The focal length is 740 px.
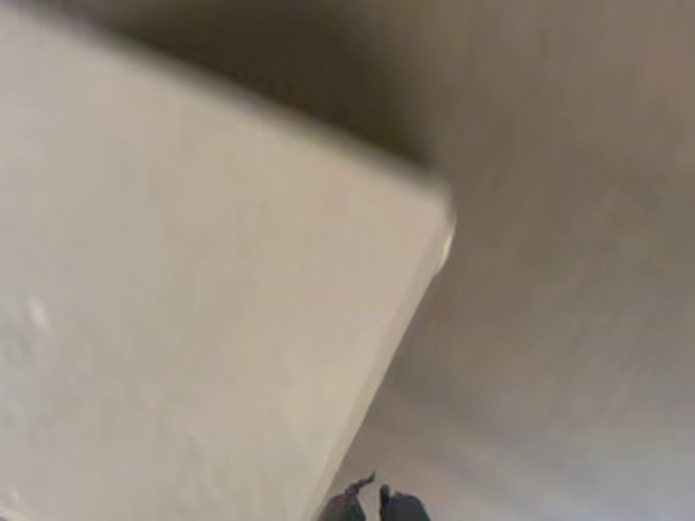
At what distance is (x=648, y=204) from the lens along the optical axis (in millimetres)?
305

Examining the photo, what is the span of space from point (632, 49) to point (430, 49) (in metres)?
0.084

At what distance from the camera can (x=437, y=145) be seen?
0.317 metres

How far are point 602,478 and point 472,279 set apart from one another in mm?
100

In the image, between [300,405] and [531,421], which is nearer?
[300,405]

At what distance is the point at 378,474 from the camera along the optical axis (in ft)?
1.049

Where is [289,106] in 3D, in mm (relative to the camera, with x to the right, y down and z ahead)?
(-25, -67, 325)

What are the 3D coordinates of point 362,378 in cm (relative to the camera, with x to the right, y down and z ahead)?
(0.4, 3.4, 21.4)

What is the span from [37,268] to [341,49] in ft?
0.533

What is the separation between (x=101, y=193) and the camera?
0.739 feet

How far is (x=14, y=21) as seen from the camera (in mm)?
233

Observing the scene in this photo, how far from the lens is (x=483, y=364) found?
314 mm

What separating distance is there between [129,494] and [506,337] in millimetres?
165

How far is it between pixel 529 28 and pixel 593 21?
0.027m

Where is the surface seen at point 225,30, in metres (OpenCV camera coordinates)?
(-0.054, -0.102, 0.330)

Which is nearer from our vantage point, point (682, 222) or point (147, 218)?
point (147, 218)

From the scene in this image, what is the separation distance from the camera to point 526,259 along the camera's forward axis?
31.1cm

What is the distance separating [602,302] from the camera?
1.008 feet

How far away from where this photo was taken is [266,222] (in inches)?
8.61

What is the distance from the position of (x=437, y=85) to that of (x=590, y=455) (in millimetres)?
170
